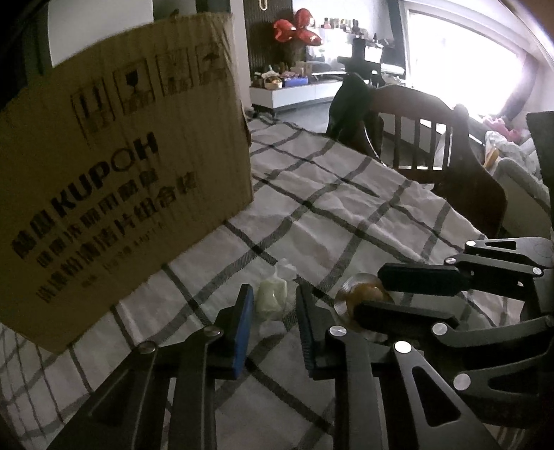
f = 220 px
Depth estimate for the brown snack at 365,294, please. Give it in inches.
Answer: approx. 4.5 inches
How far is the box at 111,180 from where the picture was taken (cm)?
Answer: approx. 8.4 centimetres
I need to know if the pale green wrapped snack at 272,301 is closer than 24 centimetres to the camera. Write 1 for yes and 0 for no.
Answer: 1
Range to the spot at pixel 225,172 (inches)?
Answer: approx. 5.5 inches
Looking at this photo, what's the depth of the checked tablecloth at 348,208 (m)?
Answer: approx. 0.176 metres
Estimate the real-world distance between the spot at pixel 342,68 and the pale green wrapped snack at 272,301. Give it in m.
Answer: approx. 3.612 metres
